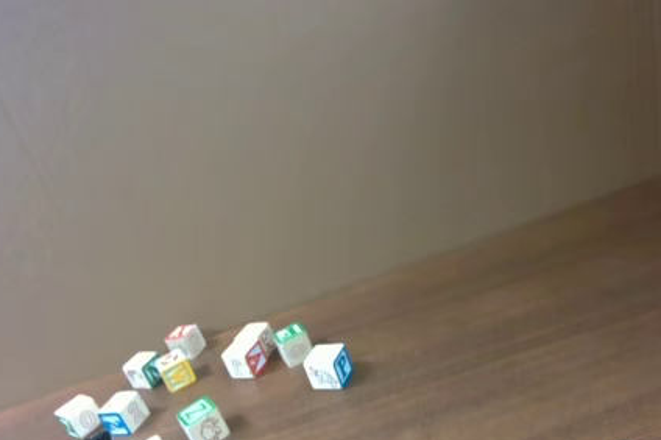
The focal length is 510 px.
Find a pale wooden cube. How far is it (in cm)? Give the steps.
Pixel: (200, 418)
Opposite edges: (187, 435), (220, 413)
Span in pixels = √((220 - 187)² + (435 - 413)²) = 40 px
True span ≈ 3.2 cm
Depth = focal length × true span / span in pixels = 510 × 3.2 / 40 = 40.8 cm
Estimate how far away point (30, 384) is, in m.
0.632
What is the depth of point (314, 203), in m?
0.608
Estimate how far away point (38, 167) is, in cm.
54.3
